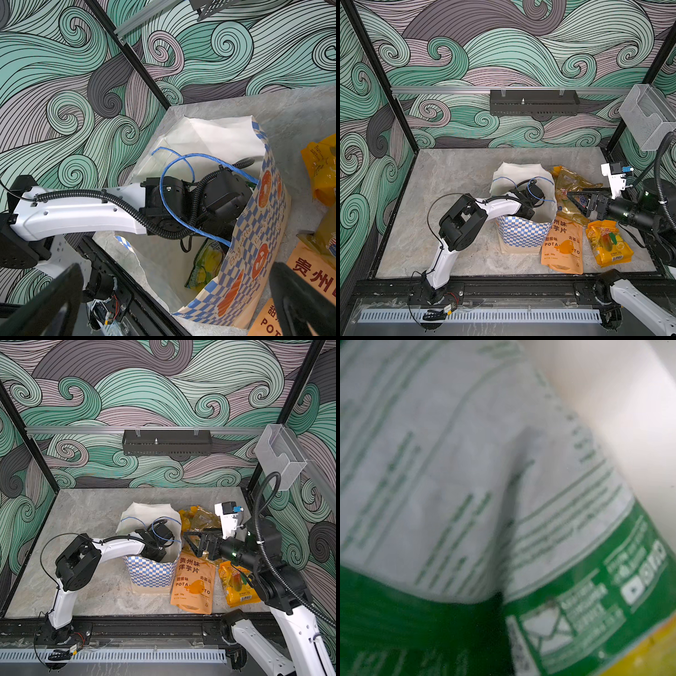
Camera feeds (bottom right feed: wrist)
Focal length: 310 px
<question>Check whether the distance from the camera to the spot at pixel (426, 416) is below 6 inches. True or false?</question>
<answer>True</answer>
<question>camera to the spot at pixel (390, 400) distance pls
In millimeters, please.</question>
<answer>66 millimeters</answer>
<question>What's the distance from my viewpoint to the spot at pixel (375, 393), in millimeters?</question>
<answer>66 millimeters</answer>
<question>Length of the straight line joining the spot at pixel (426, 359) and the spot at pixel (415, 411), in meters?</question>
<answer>0.010 meters</answer>
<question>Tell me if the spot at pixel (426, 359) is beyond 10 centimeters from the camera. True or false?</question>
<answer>False</answer>
